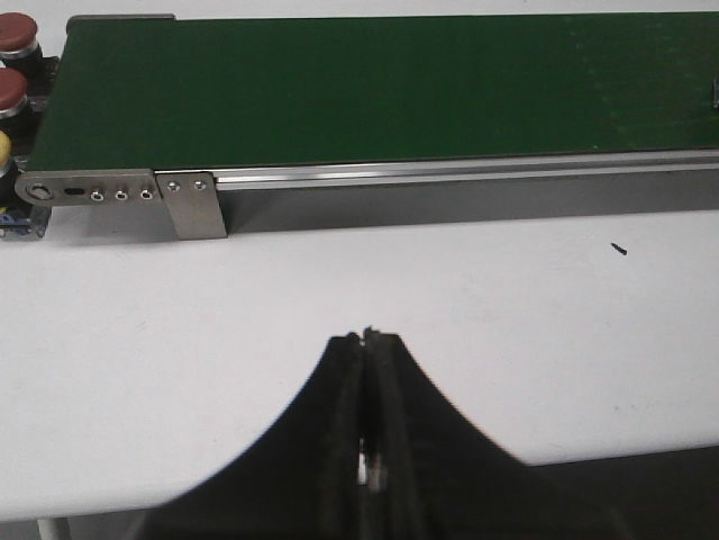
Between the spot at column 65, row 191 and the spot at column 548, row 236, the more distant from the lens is the spot at column 548, row 236.
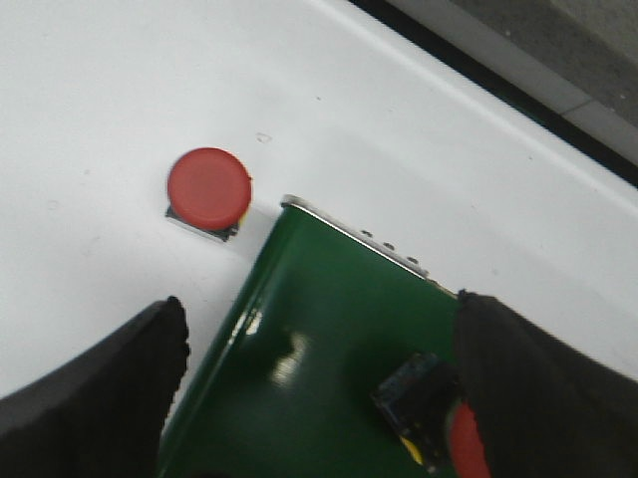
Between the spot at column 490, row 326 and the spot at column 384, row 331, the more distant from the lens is the spot at column 384, row 331.
